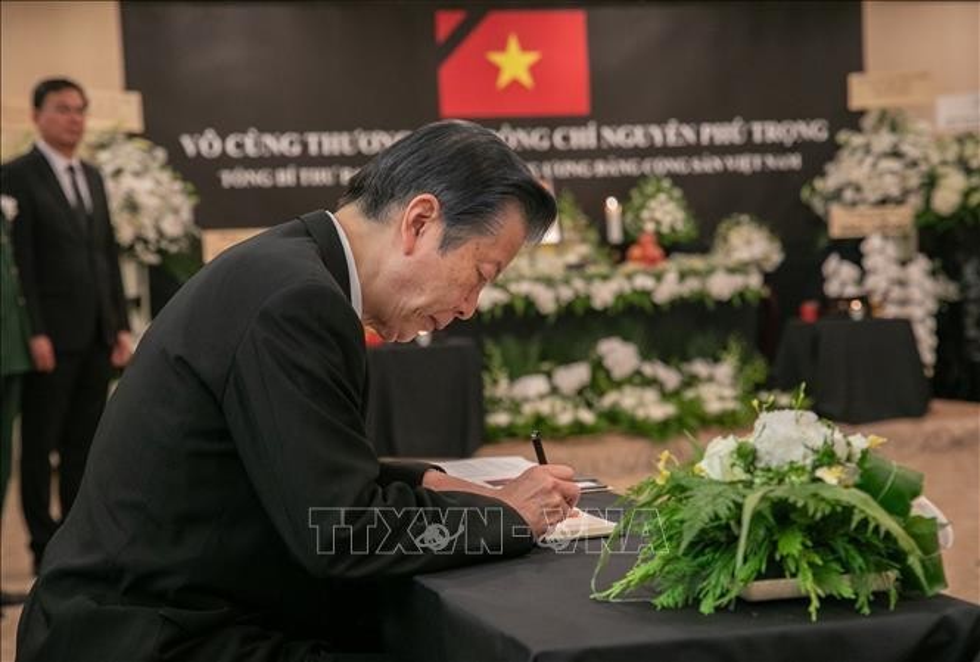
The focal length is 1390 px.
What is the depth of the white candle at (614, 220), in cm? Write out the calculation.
Endpoints: (612, 196), (615, 245)
Physical size ≈ 27.1 cm
Size in pixels = √((615 − 612)² + (245 − 196)²) = 49 px
Distance = focal length × physical size / size in pixels = 1390 × 27.1 / 49 = 768.8 cm
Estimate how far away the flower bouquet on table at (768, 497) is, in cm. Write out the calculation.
Endpoints: (603, 549), (944, 569)
Physical size ≈ 37.5 cm
Size in pixels = √((944 − 603)² + (569 − 549)²) = 342 px
Distance = focal length × physical size / size in pixels = 1390 × 37.5 / 342 = 152.4 cm
